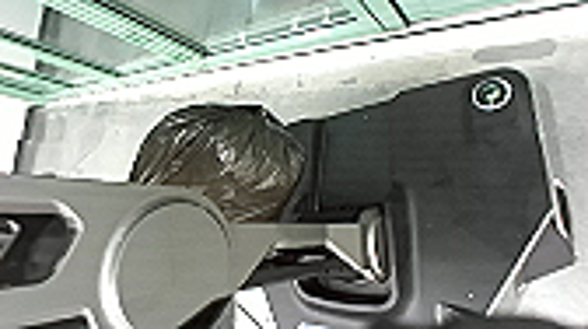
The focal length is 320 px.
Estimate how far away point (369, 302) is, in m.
0.546
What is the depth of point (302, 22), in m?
1.006
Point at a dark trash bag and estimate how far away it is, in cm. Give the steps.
Pixel: (218, 148)
Endpoints: (156, 127), (292, 181)
Size in the image = √((292 - 156)² + (181 - 127)²) = 146 px
True size ≈ 21.3 cm
Distance from the camera = focal length × true size / size in the image = 320 × 21.3 / 146 = 46.7 cm
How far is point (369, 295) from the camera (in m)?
0.553
